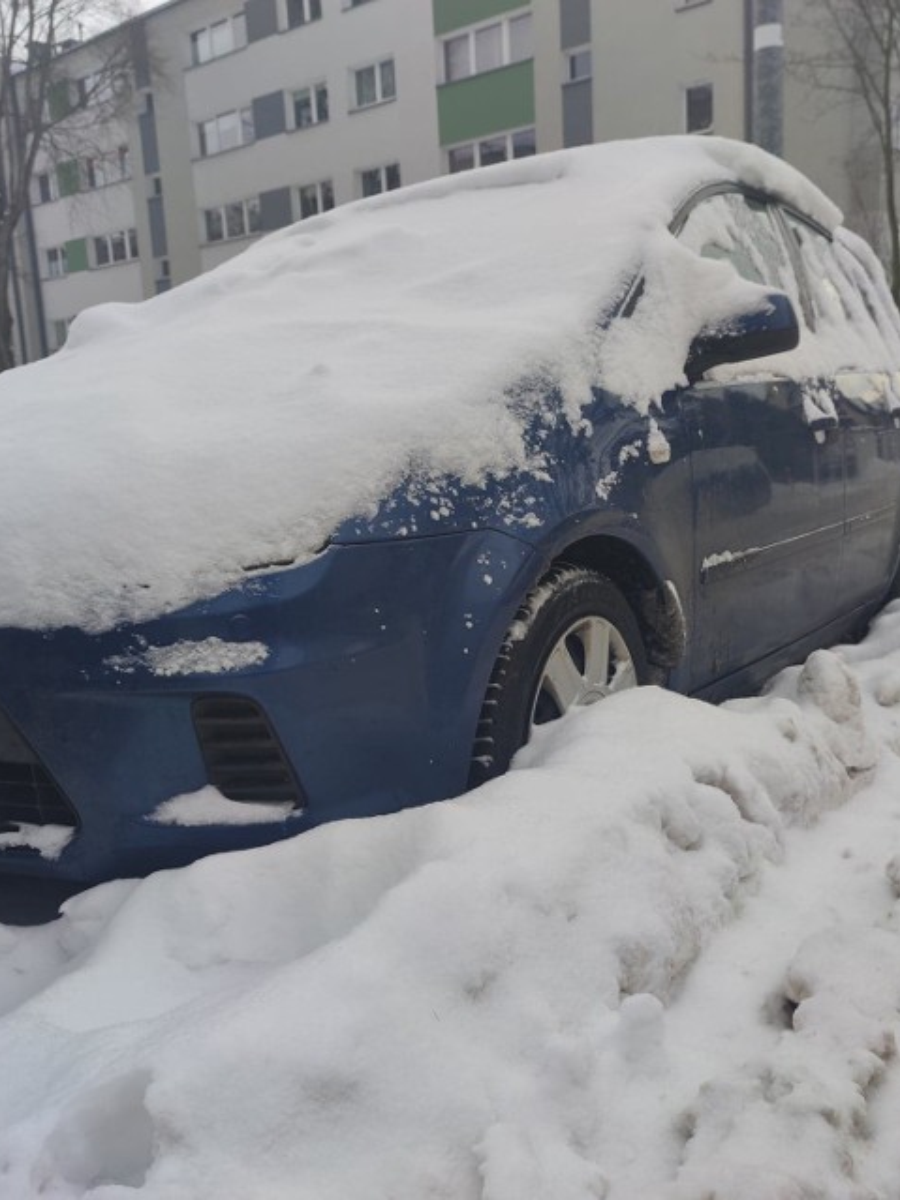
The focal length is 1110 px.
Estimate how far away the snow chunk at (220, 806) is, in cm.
198.8
